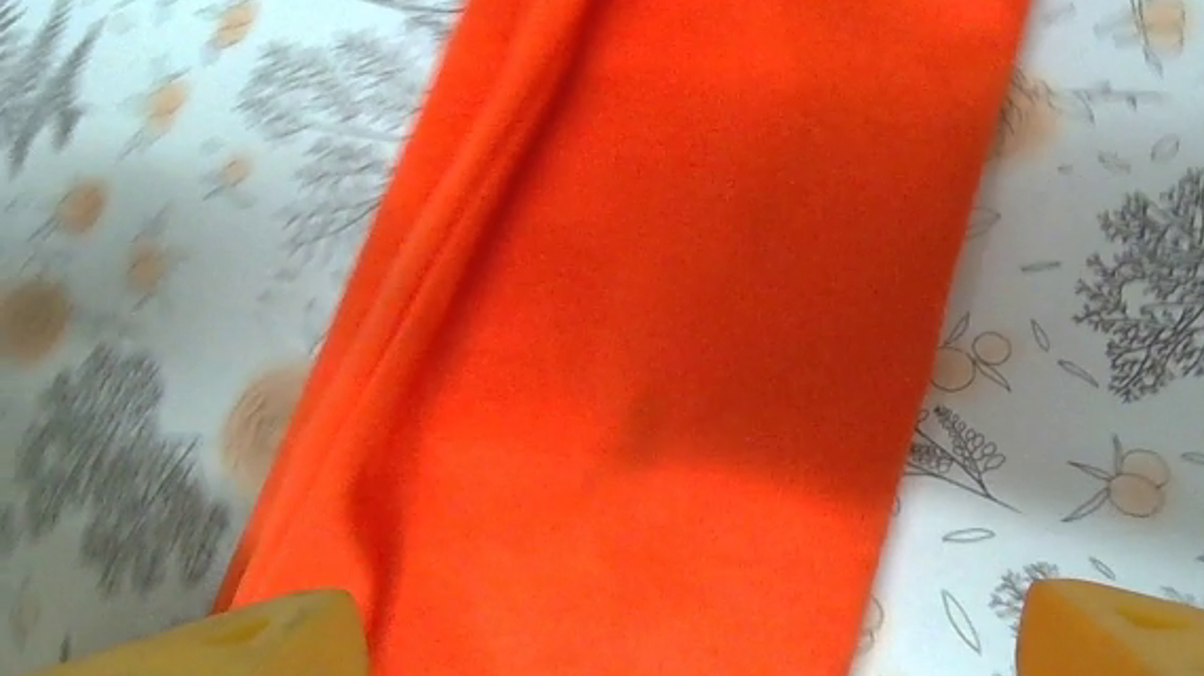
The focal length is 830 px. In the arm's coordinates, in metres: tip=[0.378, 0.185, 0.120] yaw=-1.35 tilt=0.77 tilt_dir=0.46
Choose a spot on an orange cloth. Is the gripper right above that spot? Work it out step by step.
Orange cloth: pixel (594, 457)
Going straight down, the gripper lands at: (784, 595)
Error right in the image ~ -0.044 m
Error up in the image ~ 0.032 m
Image right, in the arm's axes = (cos(yaw), sin(yaw)) = (cos(-1.35), sin(-1.35)) = (0.219, -0.976)
Image up, in the arm's axes = (-sin(yaw), cos(yaw)) = (0.976, 0.219)
Move = error right * image right + error up * image up = -0.044 * (0.219, -0.976) + 0.032 * (0.976, 0.219) = (0.022, 0.050) m
Target = tip + move = (0.378, 0.185) + (0.022, 0.050) = (0.400, 0.235) m
Distance to move = sqrt(0.022**2 + 0.050**2) = 0.055 m
Lined up (within 0.02 m)? 0.055 >= 0.02, so no
